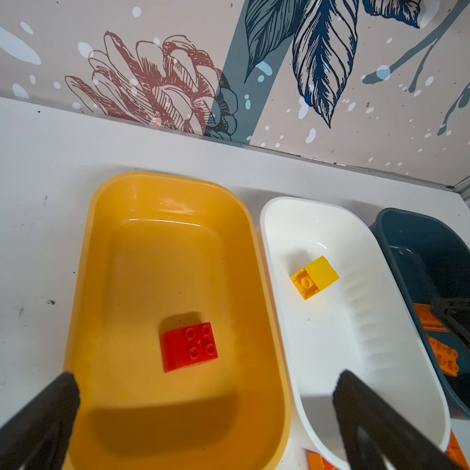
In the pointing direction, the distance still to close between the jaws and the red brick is 10.9 centimeters.
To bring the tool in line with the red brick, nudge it left.
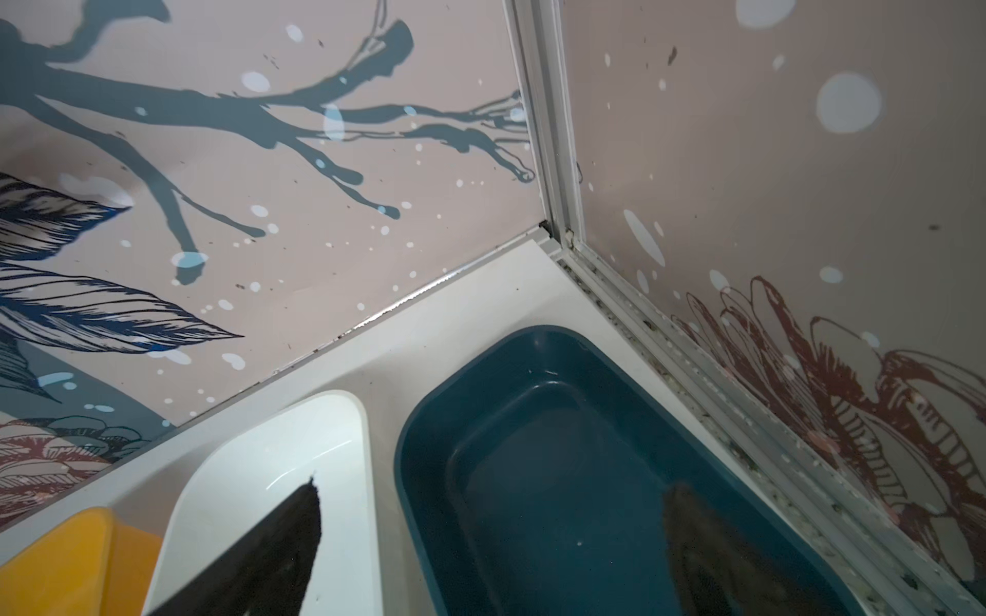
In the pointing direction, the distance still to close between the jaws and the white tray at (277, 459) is 15.7 centimeters.
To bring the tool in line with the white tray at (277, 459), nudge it left.
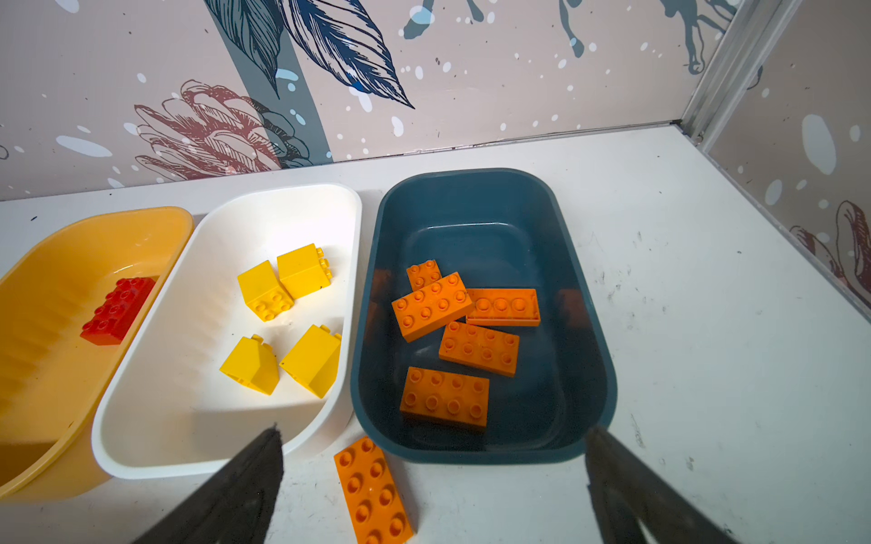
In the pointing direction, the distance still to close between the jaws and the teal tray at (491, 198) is 26.2 centimeters.
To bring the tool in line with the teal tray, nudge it right.
